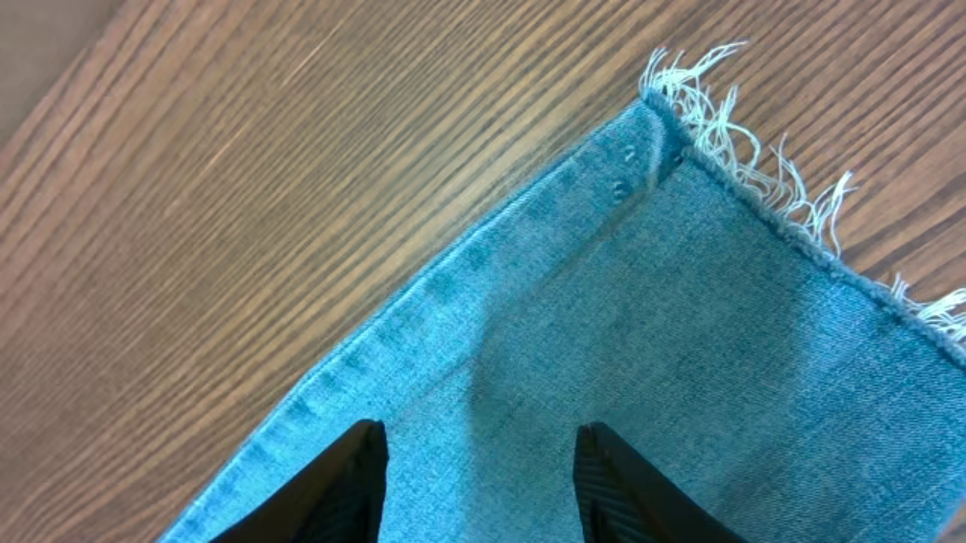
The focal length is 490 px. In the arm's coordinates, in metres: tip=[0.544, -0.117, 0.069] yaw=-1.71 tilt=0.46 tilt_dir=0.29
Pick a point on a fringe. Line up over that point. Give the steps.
Fringe: at (779, 190)
Where the gripper would land: (521, 372)
Error right in the image ≈ 0.079 m
Error up in the image ≈ 0.059 m
Image right, in the arm's axes = (cos(yaw), sin(yaw)) = (cos(-1.71), sin(-1.71)) = (-0.139, -0.990)
Image up, in the arm's axes = (-sin(yaw), cos(yaw)) = (0.990, -0.139)
Move = error right · image right + error up · image up = 0.079 · (-0.139, -0.990) + 0.059 · (0.990, -0.139) = (0.047, -0.086) m
Goal = tip + move = (0.544, -0.117) + (0.047, -0.086) = (0.591, -0.203) m
Distance to move = √(0.047² + (-0.086)²) = 0.098 m
Lined up already (within 0.02 m)? 0.098 ≥ 0.02, so no
